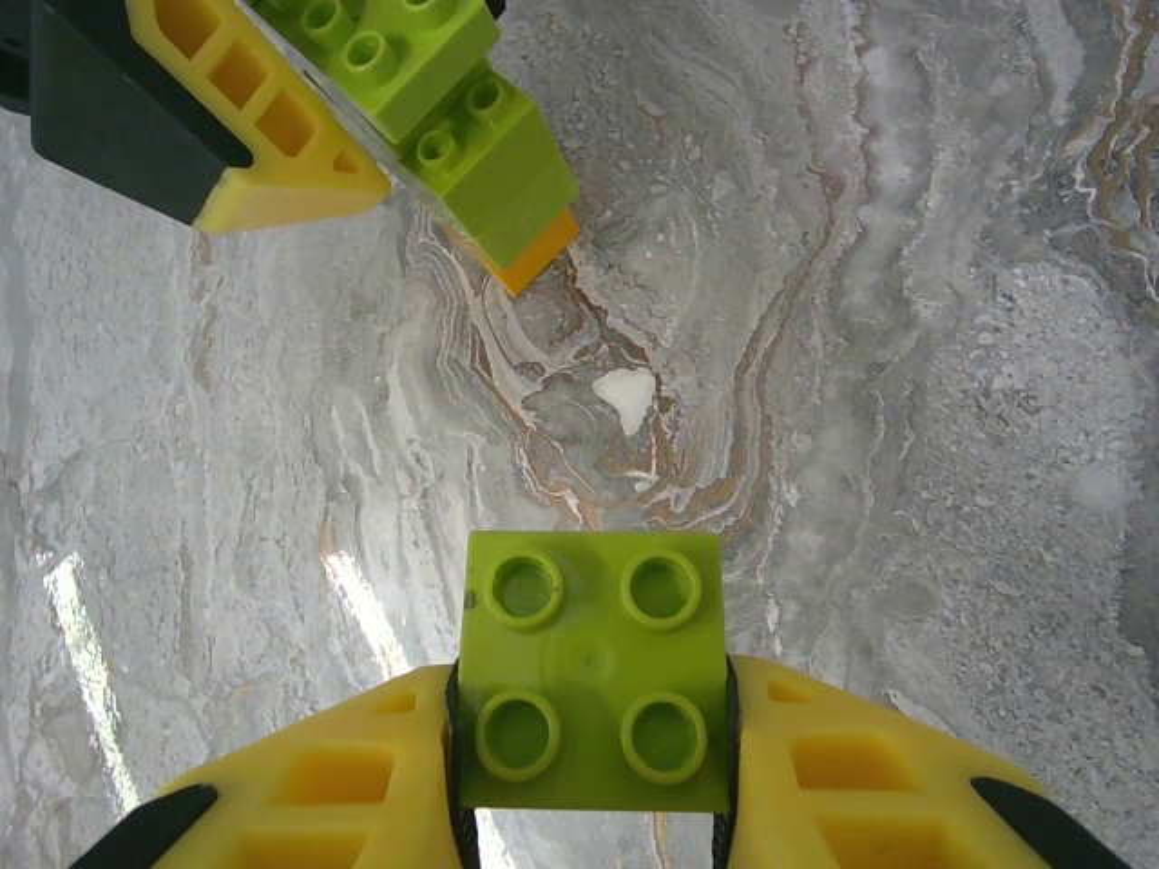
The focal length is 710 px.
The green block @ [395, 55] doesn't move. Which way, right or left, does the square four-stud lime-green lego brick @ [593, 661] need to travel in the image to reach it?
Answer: left
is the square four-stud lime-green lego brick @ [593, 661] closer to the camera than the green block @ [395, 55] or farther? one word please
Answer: closer
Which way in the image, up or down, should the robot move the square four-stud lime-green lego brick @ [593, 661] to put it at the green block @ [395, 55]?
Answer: up
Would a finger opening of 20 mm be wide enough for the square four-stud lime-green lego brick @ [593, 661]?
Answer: nope
